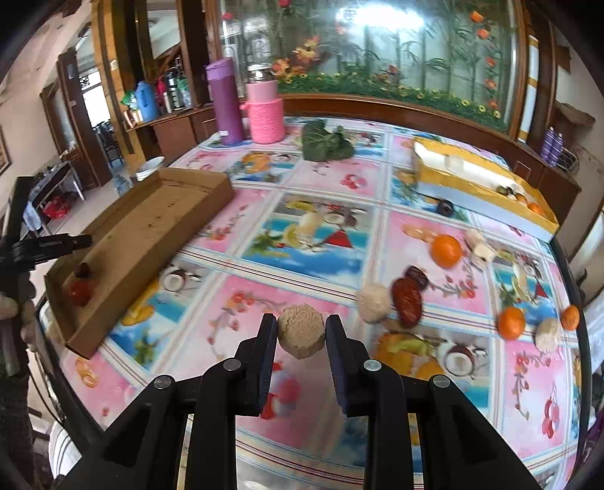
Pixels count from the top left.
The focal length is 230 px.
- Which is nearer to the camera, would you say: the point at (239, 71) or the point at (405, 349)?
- the point at (405, 349)
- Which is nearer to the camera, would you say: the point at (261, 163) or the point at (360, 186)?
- the point at (360, 186)
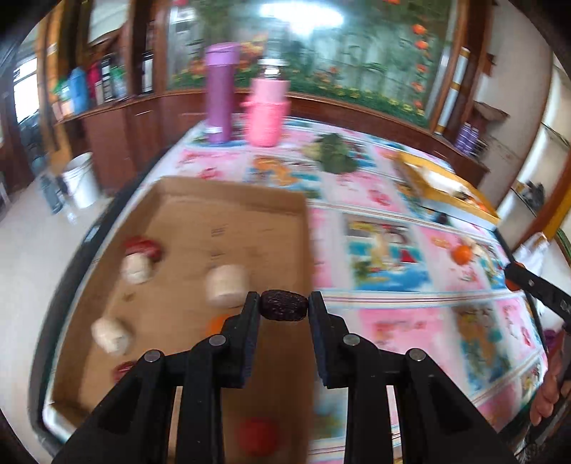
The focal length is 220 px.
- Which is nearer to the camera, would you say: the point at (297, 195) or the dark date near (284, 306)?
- the dark date near (284, 306)
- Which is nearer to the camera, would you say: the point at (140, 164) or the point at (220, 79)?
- the point at (220, 79)
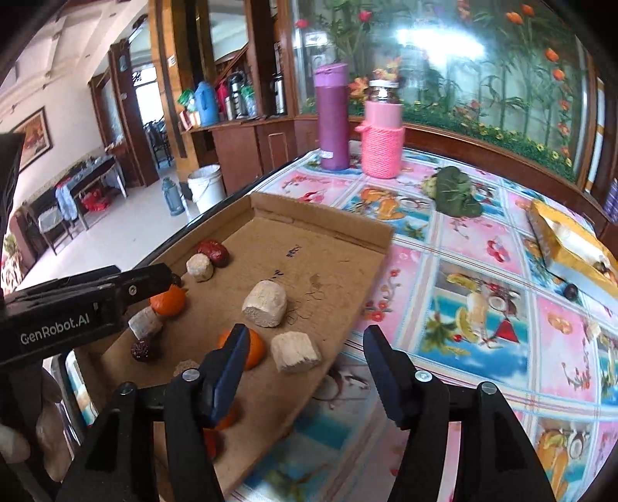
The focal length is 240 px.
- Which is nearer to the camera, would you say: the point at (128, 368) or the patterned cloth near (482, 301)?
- the point at (128, 368)
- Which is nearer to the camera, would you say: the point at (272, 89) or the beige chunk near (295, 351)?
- the beige chunk near (295, 351)
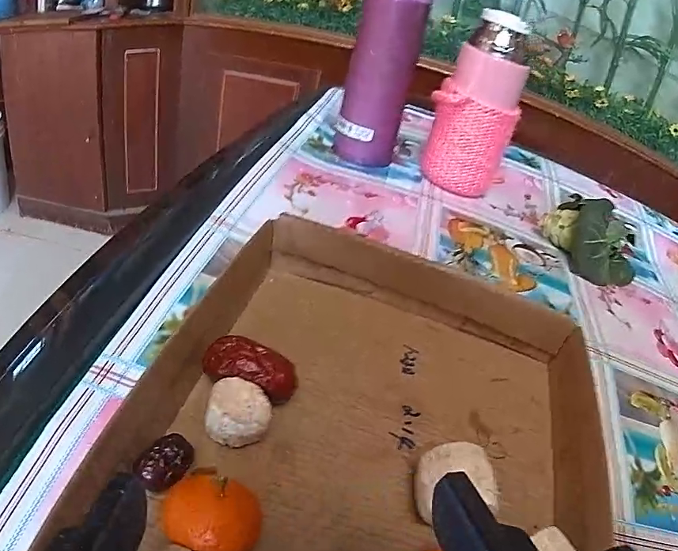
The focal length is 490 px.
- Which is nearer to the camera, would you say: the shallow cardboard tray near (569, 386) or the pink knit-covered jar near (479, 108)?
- the shallow cardboard tray
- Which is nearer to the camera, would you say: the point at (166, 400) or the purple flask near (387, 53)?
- the point at (166, 400)
